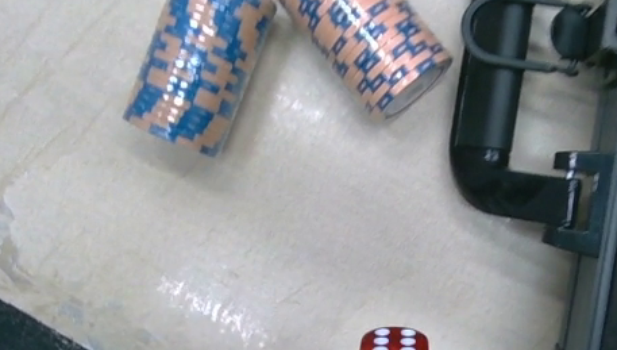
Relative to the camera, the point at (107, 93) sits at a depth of 28 cm.
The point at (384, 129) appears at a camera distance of 25 cm.
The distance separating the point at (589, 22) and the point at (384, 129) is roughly 9 cm.
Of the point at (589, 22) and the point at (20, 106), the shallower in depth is the point at (589, 22).
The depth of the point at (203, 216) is 27 cm.
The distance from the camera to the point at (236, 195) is 27 cm.
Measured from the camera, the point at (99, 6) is 29 cm away.
